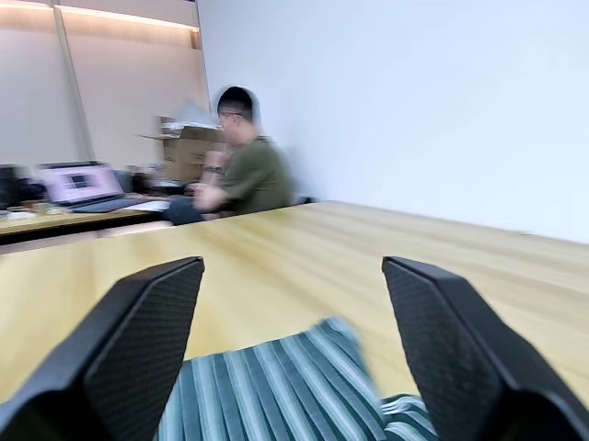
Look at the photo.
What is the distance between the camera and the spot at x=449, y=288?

6.9 centimeters

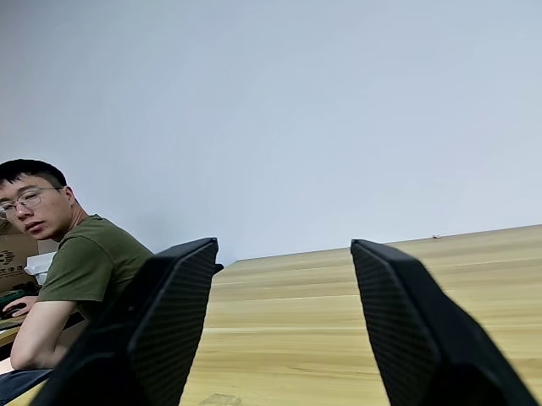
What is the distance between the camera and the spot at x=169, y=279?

6.5 centimeters

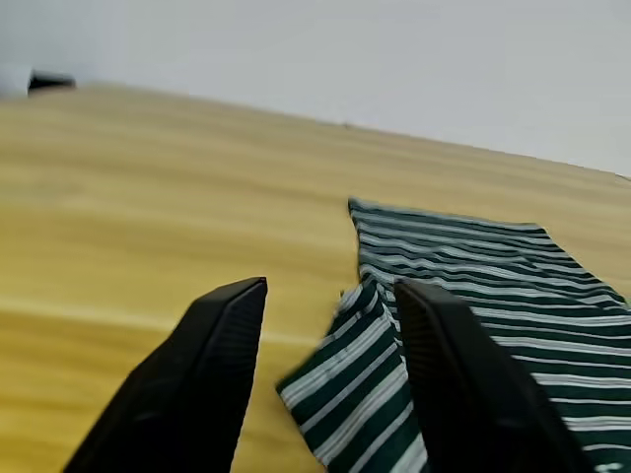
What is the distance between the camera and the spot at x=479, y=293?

31.3 centimeters

